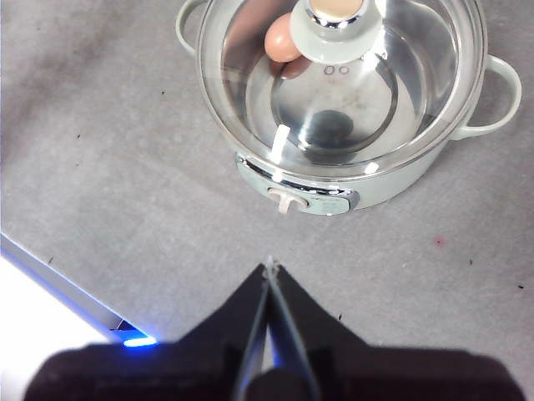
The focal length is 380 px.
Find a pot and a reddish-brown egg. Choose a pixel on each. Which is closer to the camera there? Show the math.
Pot: at (392, 180), depth ≈ 32.0 cm
Reddish-brown egg: at (279, 38), depth ≈ 38.4 cm
Comparison: 32.0 < 38.4
Answer: pot
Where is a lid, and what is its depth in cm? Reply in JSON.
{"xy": [392, 75], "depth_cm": 41.3}
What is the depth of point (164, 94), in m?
0.48
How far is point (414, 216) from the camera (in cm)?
41.1
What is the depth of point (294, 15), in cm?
29.3
